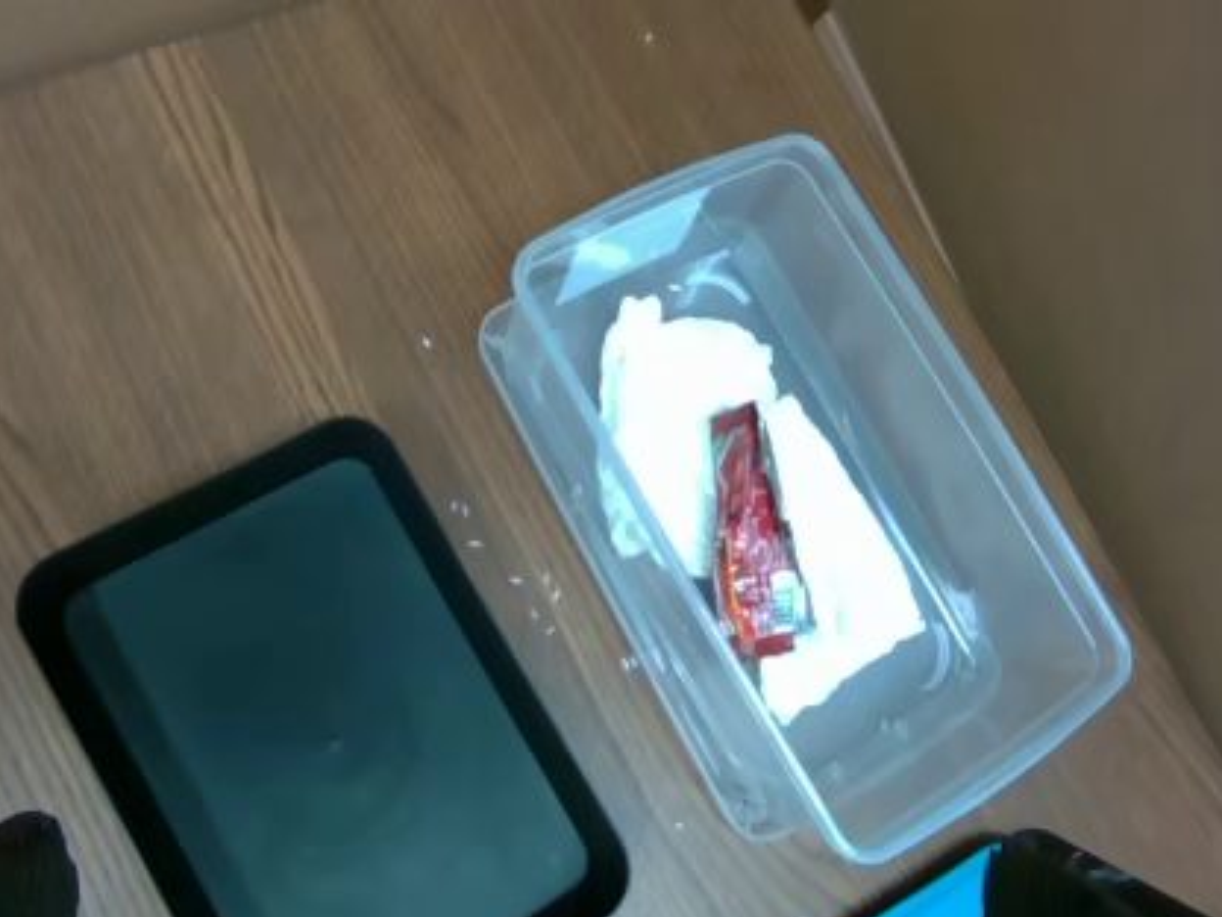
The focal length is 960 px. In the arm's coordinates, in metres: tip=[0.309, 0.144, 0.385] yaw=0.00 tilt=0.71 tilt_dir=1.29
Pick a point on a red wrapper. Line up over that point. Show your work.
Red wrapper: at (762, 606)
Where the gripper would land: (340, 768)
Error right in the image ≈ 0.210 m
Error up in the image ≈ 0.084 m
Image right, in the arm's axes = (cos(yaw), sin(yaw)) = (cos(0.00), sin(0.00)) = (1.000, 0.000)
Image up, in the arm's axes = (-sin(yaw), cos(yaw)) = (0.000, 1.000)
Move = error right × image right + error up × image up = 0.210 × (1.000, 0.000) + 0.084 × (0.000, 1.000) = (0.210, 0.084) m
New position = tip + move = (0.309, 0.144) + (0.210, 0.084) = (0.519, 0.228) m
Distance to move = √(0.210² + 0.084²) = 0.226 m
Lined up already (within 0.02 m)? 0.226 ≥ 0.02, so no
